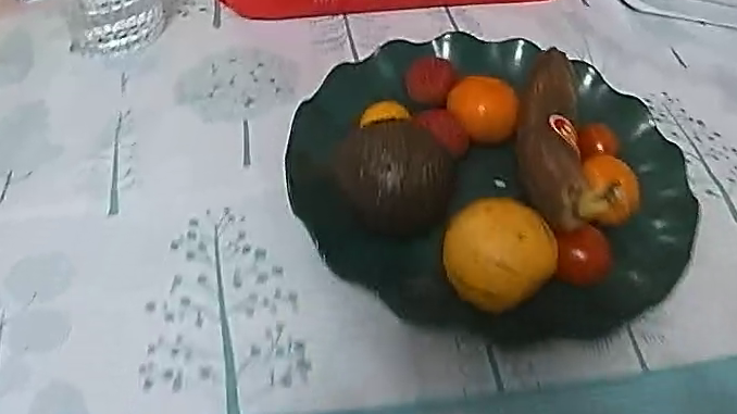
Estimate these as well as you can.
Plotting raw top-origin pixel (x, y) centers on a standard y-up chart, which point sits nearer the chart's bottom, the yellow round fruit at pixel (499, 249) or the dark avocado at pixel (396, 176)? Answer: The dark avocado.
When the dark green scalloped plate at pixel (649, 249) is dragged toward the photo's centre, which side of it trails, left or right? Answer: Right.
With y measured downward from the top of the image, whose center has the higher y number, the dark avocado at pixel (396, 176) or the yellow round fruit at pixel (499, 249)? Answer: The yellow round fruit.
